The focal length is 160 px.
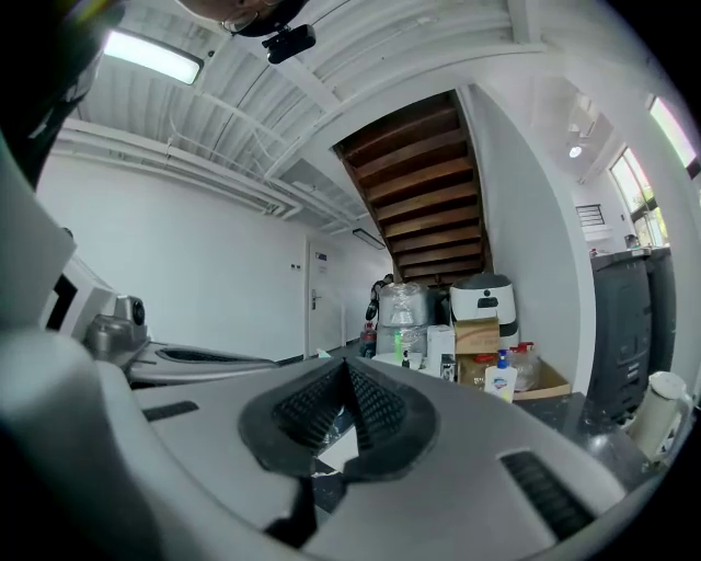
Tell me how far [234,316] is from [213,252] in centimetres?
79.2

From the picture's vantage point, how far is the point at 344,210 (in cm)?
245.3

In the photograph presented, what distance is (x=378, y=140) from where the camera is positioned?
1290 mm

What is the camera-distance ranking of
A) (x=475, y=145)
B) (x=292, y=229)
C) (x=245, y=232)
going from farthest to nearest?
(x=292, y=229)
(x=245, y=232)
(x=475, y=145)

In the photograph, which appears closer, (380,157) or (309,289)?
(380,157)

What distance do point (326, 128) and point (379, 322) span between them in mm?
1909

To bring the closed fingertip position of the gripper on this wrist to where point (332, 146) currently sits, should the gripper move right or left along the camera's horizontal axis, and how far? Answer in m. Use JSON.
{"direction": "left", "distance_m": 0.178}

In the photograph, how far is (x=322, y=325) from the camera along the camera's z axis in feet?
9.31

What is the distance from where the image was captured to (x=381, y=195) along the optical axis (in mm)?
1720

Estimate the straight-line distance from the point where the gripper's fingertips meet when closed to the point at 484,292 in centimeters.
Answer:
144.1

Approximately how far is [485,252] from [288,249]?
9.675 ft

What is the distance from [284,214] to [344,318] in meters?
2.24

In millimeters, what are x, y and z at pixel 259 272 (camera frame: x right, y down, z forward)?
(-1218, -71, 2041)

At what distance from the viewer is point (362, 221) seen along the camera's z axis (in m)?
3.17

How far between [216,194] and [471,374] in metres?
3.03

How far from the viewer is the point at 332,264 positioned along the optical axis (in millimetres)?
3227

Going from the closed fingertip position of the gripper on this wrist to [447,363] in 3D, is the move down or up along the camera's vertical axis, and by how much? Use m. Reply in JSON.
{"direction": "down", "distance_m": 0.209}

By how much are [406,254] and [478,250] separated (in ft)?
3.26

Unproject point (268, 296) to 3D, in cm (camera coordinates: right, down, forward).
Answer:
(-111.5, 25.7, 212.1)

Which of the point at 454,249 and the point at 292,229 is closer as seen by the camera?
the point at 454,249

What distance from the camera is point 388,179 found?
5.421 ft

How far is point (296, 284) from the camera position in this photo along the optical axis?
2.51 m

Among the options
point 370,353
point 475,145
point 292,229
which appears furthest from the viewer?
point 292,229

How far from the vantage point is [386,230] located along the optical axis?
2.12 metres

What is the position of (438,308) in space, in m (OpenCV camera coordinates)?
(1.179, 0.414, 2.046)

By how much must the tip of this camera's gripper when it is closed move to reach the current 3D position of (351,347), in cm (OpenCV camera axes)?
(1.7, 134.4, 303.2)
